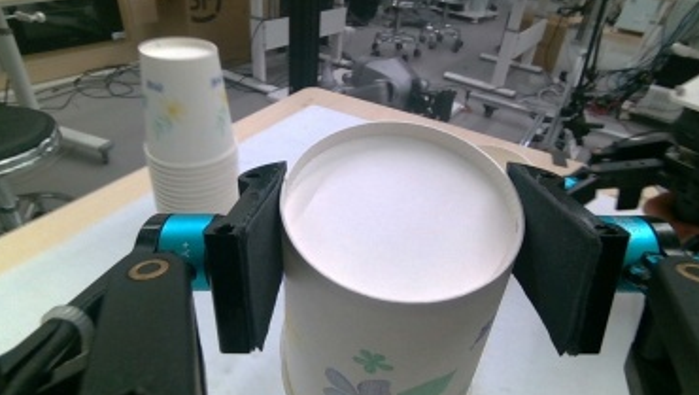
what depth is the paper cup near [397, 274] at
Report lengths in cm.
8.0 cm

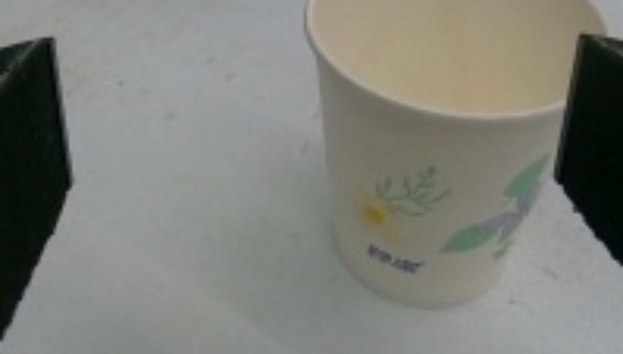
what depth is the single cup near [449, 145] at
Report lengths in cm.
14.7 cm

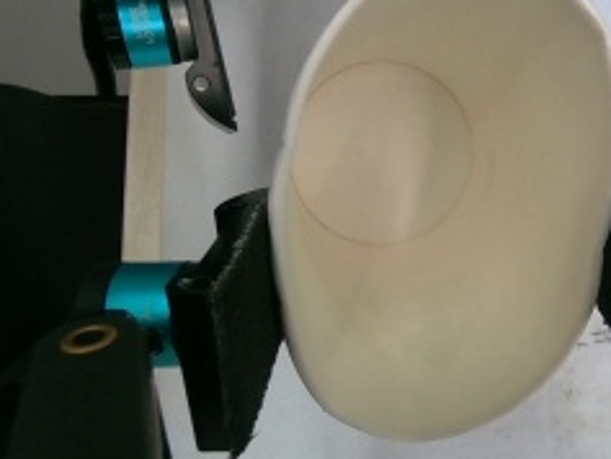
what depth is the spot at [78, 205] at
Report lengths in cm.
33.3 cm

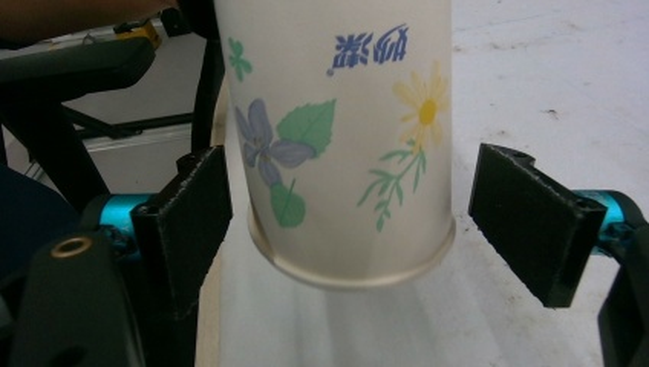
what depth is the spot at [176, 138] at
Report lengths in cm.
133.1 cm

